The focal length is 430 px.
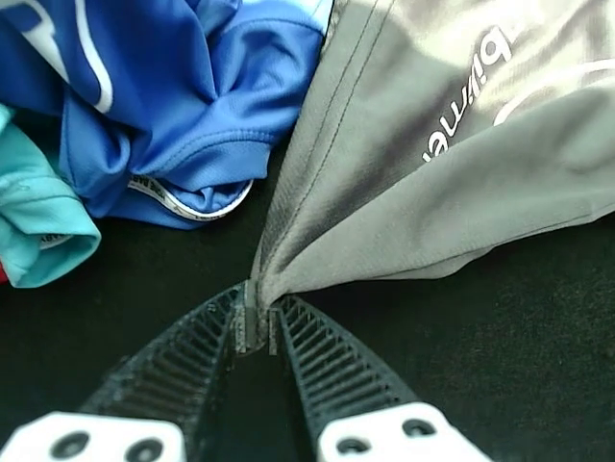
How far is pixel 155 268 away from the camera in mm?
244

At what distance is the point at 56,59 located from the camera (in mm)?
144

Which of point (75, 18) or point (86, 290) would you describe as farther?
point (86, 290)

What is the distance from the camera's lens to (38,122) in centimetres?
18.5

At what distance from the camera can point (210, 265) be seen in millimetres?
241

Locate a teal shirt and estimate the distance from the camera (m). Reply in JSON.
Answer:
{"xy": [38, 226], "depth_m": 0.172}

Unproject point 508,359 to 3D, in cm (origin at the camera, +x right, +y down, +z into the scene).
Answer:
(10.9, 7.0, 23.6)

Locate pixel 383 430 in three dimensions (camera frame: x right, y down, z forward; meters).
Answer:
(0.013, 0.034, 0.075)

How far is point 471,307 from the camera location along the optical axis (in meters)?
0.234

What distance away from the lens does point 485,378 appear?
23.9 cm

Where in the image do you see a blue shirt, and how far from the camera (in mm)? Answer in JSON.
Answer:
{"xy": [184, 96], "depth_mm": 193}

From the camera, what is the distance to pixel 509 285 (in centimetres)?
23.1

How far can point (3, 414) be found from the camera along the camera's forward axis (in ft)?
0.846

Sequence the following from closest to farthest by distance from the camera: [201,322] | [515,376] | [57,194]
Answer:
[201,322]
[57,194]
[515,376]

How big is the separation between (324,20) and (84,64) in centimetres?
11.3

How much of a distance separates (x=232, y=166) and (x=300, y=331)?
0.113 metres

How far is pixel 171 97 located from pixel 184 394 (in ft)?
0.458

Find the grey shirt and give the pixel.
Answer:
[452, 164]

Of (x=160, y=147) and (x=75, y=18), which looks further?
(x=160, y=147)
